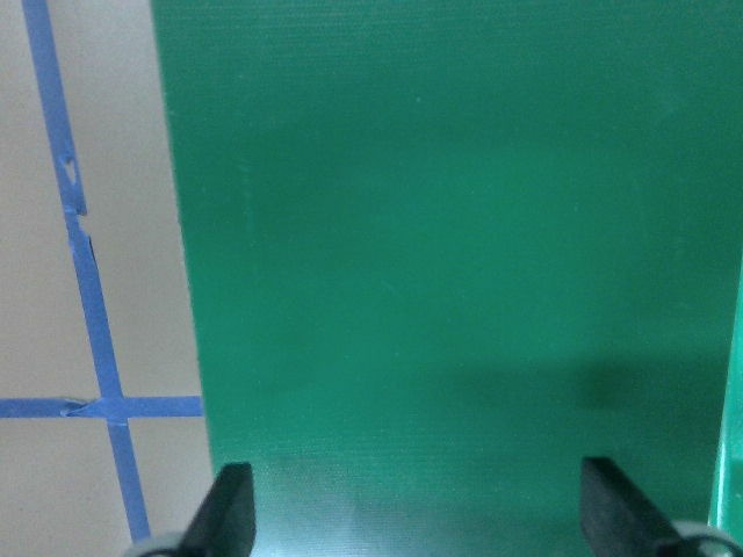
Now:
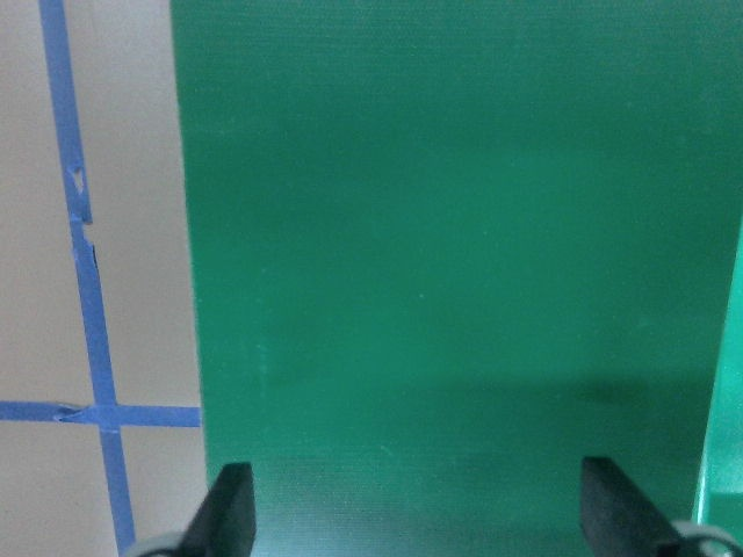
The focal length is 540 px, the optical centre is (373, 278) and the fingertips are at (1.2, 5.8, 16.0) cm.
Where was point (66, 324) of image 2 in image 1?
[67, 318]
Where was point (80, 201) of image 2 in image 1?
[74, 192]
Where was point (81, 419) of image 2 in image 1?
[88, 413]
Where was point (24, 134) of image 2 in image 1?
[13, 126]
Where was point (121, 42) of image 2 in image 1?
[105, 25]
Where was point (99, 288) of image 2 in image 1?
[98, 280]
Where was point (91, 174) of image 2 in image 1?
[83, 165]
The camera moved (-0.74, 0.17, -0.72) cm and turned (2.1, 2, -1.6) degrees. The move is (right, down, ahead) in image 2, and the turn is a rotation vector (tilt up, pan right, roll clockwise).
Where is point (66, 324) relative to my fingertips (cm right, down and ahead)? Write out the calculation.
In image 1: (67, 318)
Lens distortion: small
Corrected for the turn = (67, 318) rotated by (-2.1, -2, 1.6) degrees = (39, 330)
Disparity in x = 39 - 66 = -27 px
Pixels from centre = 39 - 373 = -334 px
Depth = (focal length · move right - pixels from centre · move ahead) / disparity = (540 · (-0.74) - (-334) · (-0.72)) / (-27) = (-399.6 - 240.48) / (-27) = -640.08 / (-27) = 23.7 cm
Right of the camera = (x - centre x) · depth / focal length = (66 - 373) · 23.7 / 540 = -13.5 cm
Down from the camera = (y - centre y) · depth / focal length = (324 - 278) · 23.7 / 540 = 2.0 cm
Offset = (right, down, depth) - fingertips = (-13.5, 2.0, 23.7) - (1.2, 5.8, 16.0) = (-14.7, -3.8, 7.7) cm
Between the fingers? no
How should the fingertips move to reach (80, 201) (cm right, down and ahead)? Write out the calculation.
In image 1: (74, 192)
Lens distortion: small
Corrected for the turn = (74, 192) rotated by (-2.1, -2, 1.6) degrees = (53, 202)
Disparity in x = 53 - 80 = -27 px
Pixels from centre = 53 - 373 = -320 px
Depth = (focal length · move right - pixels from centre · move ahead) / disparity = (540 · (-0.74) - (-320) · (-0.72)) / (-27) = (-399.6 - 230.4) / (-27) = -630 / (-27) = 23.3 cm
Right of the camera = (x - centre x) · depth / focal length = (80 - 373) · 23.3 / 540 = -12.6 cm
Down from the camera = (y - centre y) · depth / focal length = (201 - 278) · 23.3 / 540 = -3.3 cm
Offset = (right, down, depth) - fingertips = (-12.6, -3.3, 23.3) - (1.2, 5.8, 16.0) = (-13.8, -9.1, 7.3) cm
Between the fingers? no
